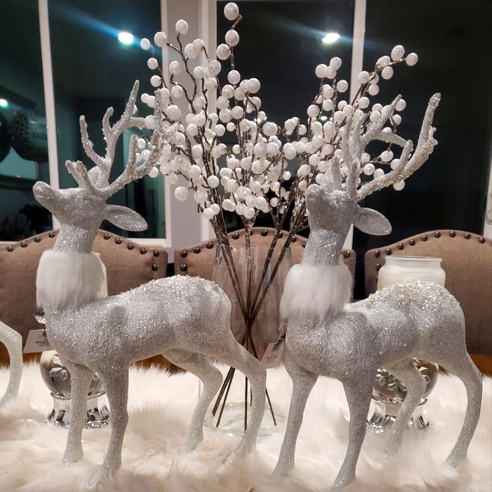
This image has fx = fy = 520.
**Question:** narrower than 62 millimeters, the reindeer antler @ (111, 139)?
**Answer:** no

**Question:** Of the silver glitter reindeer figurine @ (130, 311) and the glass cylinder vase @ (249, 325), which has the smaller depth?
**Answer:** the silver glitter reindeer figurine

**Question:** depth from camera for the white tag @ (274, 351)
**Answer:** ~653 millimeters

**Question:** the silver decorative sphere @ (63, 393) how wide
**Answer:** ~95 millimeters

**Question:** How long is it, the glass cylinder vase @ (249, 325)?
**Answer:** ~249 millimeters

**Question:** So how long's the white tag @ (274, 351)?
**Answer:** ~58 millimeters

